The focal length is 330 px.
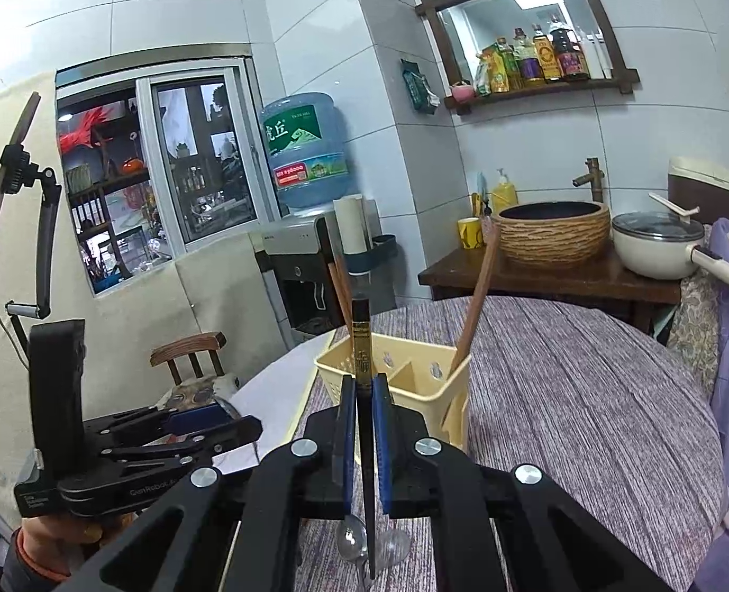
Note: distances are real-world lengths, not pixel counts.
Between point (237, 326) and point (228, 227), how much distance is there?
0.368m

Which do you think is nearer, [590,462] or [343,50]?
[590,462]

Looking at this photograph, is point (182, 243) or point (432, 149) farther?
point (432, 149)

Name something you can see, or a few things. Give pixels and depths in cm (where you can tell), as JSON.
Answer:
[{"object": "black chopstick", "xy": [361, 382], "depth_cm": 11.6}, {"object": "basket", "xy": [404, 398]}]

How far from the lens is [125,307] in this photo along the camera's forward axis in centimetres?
81.5

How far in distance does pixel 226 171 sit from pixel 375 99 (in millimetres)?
623

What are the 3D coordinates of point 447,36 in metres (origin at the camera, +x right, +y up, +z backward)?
(0.333, 1.038, -0.965)

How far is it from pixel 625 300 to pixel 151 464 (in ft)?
2.971

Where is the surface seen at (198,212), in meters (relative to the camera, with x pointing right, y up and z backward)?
(-0.601, 0.304, -1.043)

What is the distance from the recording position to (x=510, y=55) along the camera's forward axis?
818mm

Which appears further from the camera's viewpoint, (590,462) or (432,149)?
(432,149)

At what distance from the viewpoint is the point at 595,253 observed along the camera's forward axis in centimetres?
72.9

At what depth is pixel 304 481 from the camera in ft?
0.229

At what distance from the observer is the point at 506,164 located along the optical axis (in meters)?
1.091

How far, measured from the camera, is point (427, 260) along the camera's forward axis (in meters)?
1.072

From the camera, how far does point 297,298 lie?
1.188 metres

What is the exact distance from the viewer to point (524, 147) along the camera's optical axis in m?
1.017
